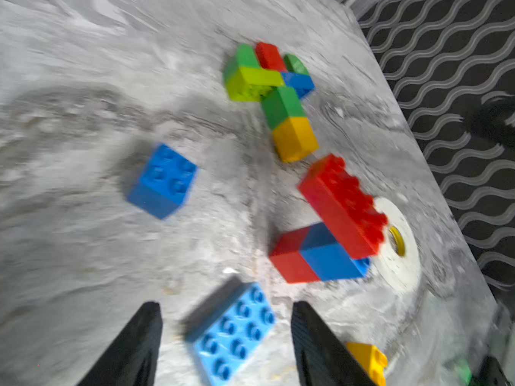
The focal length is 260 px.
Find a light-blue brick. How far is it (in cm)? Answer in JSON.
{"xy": [233, 333], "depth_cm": 17.0}
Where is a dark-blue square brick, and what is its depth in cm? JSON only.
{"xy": [162, 181], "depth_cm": 16.2}
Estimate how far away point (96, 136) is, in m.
0.189
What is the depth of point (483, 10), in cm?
52.4
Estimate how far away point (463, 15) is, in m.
0.550
